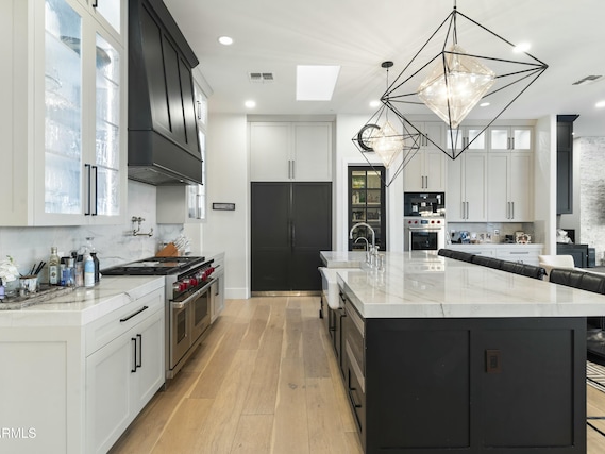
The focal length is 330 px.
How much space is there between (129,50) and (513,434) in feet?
11.1

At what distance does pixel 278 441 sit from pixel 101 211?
71.9 inches

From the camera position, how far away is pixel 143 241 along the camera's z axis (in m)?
3.41

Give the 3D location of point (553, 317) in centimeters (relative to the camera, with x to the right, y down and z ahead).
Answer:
(123, 44, 163)

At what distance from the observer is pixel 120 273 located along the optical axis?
8.16 ft

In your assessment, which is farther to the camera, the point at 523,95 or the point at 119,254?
the point at 523,95

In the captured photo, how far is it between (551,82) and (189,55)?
452 centimetres

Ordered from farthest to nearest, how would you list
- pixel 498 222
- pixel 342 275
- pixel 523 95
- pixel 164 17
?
pixel 498 222 → pixel 523 95 → pixel 164 17 → pixel 342 275

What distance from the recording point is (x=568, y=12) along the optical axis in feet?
9.53

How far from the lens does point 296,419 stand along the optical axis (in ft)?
7.16

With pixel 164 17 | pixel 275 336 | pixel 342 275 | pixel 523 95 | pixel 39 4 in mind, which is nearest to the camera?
pixel 39 4

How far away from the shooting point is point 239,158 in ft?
18.0

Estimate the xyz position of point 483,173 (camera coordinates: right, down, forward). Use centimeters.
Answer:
(323, -95, 595)

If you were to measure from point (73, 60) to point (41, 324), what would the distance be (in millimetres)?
1438

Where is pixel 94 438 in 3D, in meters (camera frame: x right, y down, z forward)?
(-0.99, 1.01, 1.56)

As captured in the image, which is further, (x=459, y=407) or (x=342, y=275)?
(x=342, y=275)

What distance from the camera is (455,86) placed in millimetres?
2240

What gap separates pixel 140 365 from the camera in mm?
2071

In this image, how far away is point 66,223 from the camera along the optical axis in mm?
1786

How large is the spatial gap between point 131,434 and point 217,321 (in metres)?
2.30

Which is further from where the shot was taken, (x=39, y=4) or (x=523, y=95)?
(x=523, y=95)

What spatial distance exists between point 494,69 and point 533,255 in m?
3.39

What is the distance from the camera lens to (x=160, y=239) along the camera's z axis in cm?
382
